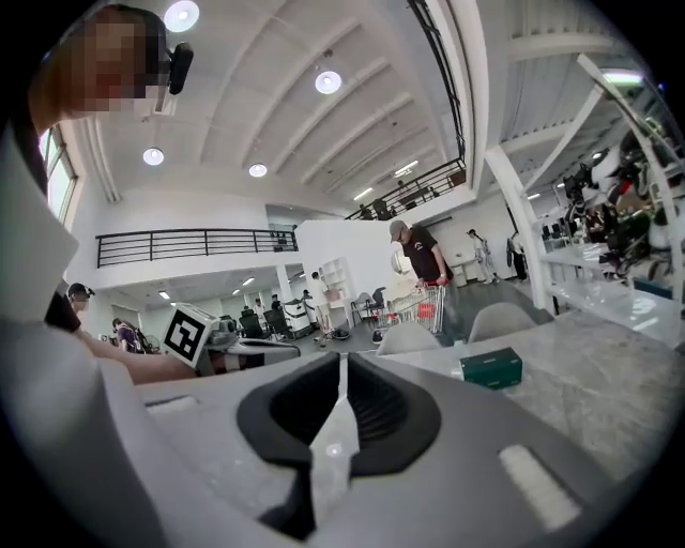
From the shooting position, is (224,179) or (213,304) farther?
(213,304)

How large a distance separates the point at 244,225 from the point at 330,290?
12.650ft

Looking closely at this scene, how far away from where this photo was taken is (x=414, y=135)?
17.722ft

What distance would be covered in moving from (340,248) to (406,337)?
13.164ft

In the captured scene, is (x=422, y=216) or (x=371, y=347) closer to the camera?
(x=371, y=347)

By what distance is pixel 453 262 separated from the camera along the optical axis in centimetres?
504.4

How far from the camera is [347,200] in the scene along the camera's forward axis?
30.285 ft

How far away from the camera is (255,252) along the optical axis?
500.5cm

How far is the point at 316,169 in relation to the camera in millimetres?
6353

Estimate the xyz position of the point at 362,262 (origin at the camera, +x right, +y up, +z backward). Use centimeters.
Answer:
(50.1, 27.2, -433.6)

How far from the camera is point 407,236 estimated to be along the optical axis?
66.93 inches

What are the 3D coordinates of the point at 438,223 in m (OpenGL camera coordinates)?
(3.340, 1.758, -5.117)

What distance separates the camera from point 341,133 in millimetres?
5015

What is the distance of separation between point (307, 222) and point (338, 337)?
400.5 centimetres

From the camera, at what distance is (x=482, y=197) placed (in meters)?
3.646

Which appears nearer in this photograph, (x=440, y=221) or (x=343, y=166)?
(x=440, y=221)

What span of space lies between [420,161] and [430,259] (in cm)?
837.4

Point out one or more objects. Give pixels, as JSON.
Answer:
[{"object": "green box", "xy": [491, 368]}]
